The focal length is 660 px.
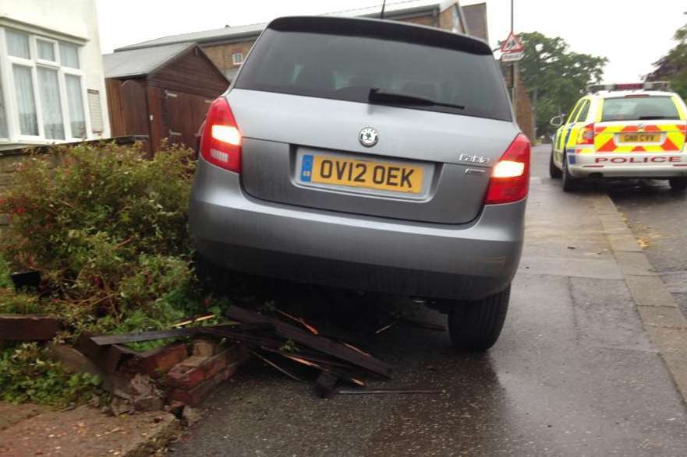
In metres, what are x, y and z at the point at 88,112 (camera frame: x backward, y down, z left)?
(-14.47, -2.56, 5.61)

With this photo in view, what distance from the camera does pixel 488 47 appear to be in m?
3.54

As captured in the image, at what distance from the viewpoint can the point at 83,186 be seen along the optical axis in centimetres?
385

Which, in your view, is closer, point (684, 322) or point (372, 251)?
point (372, 251)

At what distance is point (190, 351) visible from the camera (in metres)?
3.20

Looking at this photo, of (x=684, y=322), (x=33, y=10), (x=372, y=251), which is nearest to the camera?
(x=372, y=251)

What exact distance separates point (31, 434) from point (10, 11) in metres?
11.6

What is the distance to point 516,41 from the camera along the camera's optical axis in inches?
707

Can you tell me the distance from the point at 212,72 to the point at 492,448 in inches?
752

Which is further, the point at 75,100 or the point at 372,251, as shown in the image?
the point at 75,100

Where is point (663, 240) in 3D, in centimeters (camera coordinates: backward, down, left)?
(-715, 13, -349)

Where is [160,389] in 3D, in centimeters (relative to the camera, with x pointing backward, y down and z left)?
(-292, 72, 81)

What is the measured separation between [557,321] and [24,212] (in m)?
3.46

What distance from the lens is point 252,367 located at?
3.49m

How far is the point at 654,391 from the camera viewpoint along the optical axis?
3.32 meters

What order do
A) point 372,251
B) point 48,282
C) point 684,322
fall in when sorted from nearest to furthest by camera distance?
point 372,251, point 48,282, point 684,322

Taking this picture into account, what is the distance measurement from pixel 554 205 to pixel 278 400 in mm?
7271

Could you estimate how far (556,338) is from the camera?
4.15 metres

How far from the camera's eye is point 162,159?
13.8 feet

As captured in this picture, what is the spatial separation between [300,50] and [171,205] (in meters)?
1.36

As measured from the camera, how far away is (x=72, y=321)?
320cm

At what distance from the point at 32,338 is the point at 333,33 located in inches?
84.2
